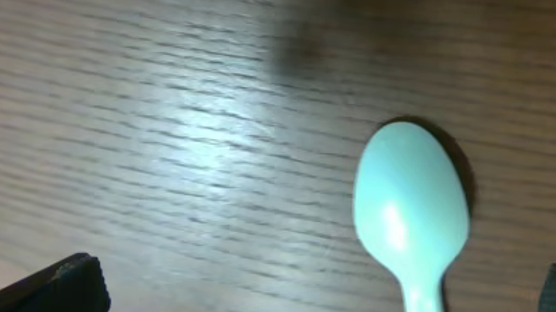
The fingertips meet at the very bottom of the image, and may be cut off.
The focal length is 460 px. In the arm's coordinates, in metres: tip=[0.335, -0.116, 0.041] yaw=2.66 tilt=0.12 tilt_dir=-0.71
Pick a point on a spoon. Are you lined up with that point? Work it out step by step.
Spoon: pixel (411, 214)
Where the gripper would land: (336, 173)
Gap right in the picture: about 0.023 m
Gap up in the picture: about -0.006 m
Picture right, in the arm's axes = (cos(yaw), sin(yaw)) = (cos(2.66), sin(2.66)) = (-0.886, 0.463)
Picture up, in the arm's axes = (-sin(yaw), cos(yaw)) = (-0.463, -0.886)
Move = gap right * picture right + gap up * picture up = 0.023 * (-0.886, 0.463) + (-0.006) * (-0.463, -0.886) = (-0.018, 0.016) m
Goal = tip + move = (0.335, -0.116) + (-0.018, 0.016) = (0.317, -0.100) m
Distance to move = sqrt((-0.018)^2 + 0.016^2) = 0.024 m
Lined up (within 0.02 m)? 0.024 >= 0.02, so no
